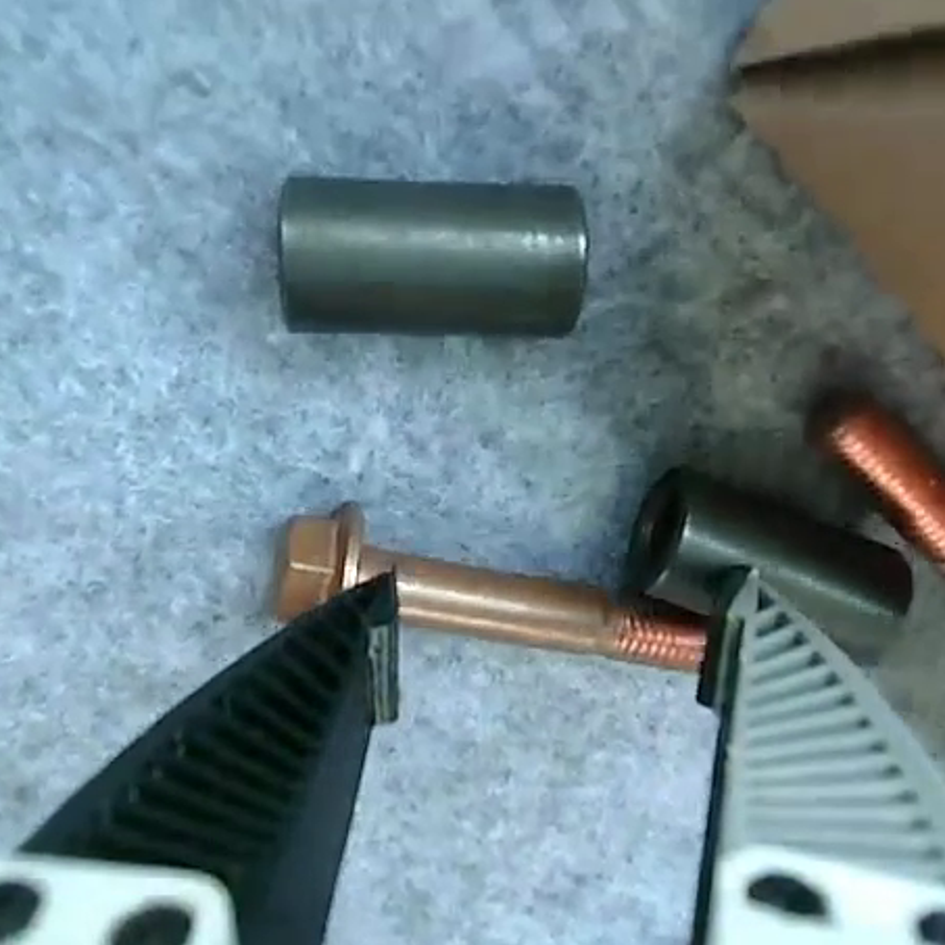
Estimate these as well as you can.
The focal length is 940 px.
Input: Before I do anything, I need to know how wide the free sleeve is. I need it in metres. Reply in plain English.
Output: Measured across, the free sleeve comes to 0.017 meters.
Input: Okay, and how long is the free sleeve (metres)? Reply in plain English.
Output: Judging from the image, the free sleeve is about 0.033 meters long.
